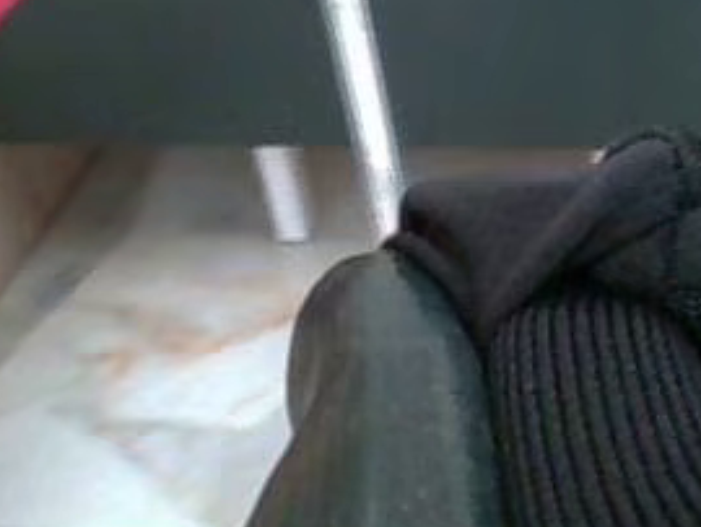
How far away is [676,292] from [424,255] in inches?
0.91

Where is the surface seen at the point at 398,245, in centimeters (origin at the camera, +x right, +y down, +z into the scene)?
(0.4, -0.2, 9.4)

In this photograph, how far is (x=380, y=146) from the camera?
0.599 meters

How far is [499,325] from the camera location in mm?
77

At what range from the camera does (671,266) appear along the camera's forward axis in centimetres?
7.4

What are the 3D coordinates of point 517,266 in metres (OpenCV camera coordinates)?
(0.013, 0.000, 0.079)

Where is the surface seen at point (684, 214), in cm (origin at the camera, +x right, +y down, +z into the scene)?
(2.4, -0.4, 7.5)

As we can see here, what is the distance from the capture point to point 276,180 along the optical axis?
4.096 feet

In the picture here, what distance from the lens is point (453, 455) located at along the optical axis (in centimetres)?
6.9

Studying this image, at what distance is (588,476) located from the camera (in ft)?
0.211

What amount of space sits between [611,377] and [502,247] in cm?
1.7

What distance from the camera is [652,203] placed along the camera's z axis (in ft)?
0.246

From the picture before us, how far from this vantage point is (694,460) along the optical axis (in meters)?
0.063

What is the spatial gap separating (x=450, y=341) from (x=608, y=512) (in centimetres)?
2.0

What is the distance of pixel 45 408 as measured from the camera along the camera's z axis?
3.896 feet
